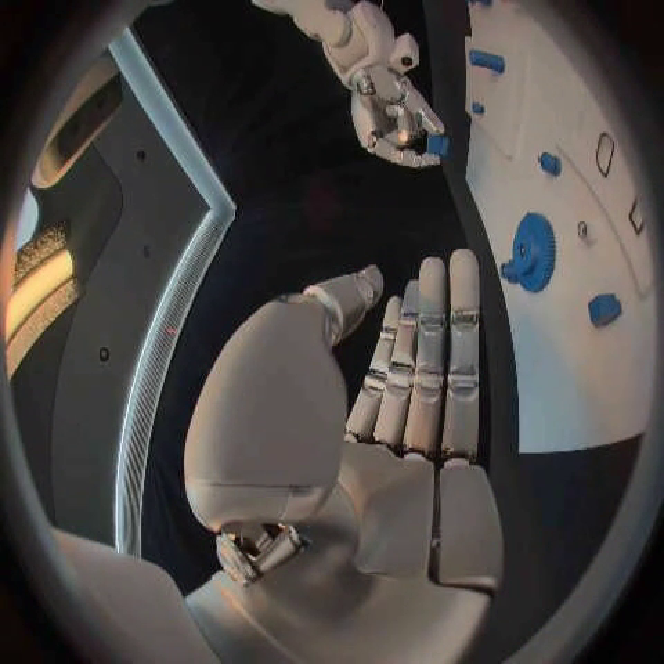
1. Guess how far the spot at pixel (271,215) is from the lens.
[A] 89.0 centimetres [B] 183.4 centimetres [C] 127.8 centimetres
C
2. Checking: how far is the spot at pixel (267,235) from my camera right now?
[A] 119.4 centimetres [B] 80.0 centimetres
A
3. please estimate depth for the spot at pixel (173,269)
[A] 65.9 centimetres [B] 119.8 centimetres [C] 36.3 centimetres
B
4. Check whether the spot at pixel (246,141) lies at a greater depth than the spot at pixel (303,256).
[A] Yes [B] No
A
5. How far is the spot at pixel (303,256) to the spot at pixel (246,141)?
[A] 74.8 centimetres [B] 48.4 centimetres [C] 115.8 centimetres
C
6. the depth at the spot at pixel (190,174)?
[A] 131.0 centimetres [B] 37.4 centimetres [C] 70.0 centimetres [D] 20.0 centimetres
A
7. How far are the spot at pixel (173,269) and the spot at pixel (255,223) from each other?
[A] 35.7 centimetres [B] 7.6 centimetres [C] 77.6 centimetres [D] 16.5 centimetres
C
